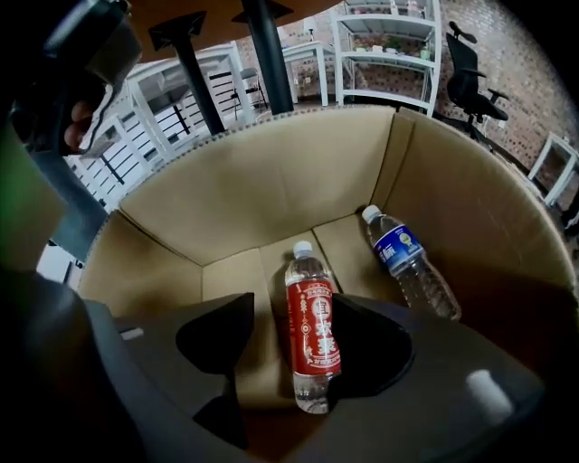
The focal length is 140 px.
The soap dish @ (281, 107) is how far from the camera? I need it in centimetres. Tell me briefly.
The camera can't see the soap dish from here.
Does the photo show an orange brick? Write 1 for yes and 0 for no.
0
At what distance from the camera does point (313, 153) appear? I need it in centimetres. Tell me briefly.
That's 15.4 centimeters.
Using depth, how far is the red-label bottle @ (312, 330) from point (181, 175)? I need it in centimetres. Tell me briefly.
approx 22.9 centimeters
how far between point (398, 166) and the box wall @ (252, 189)
I need it in centimetres. Tell me briefly.
Somewhere around 21.4 centimeters.
